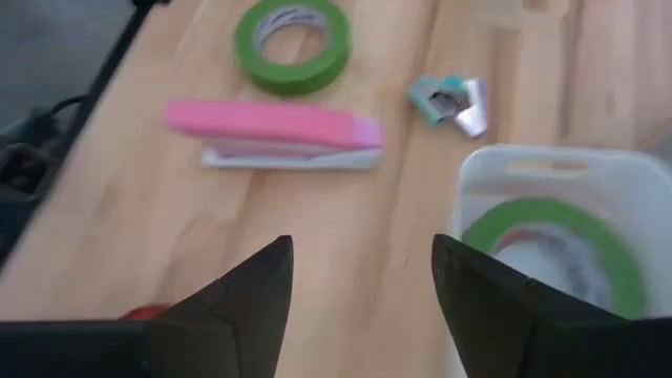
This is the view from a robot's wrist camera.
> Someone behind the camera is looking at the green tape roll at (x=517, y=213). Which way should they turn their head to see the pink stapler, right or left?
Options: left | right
left
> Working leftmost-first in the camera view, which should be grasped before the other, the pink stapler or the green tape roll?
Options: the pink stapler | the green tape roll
the pink stapler
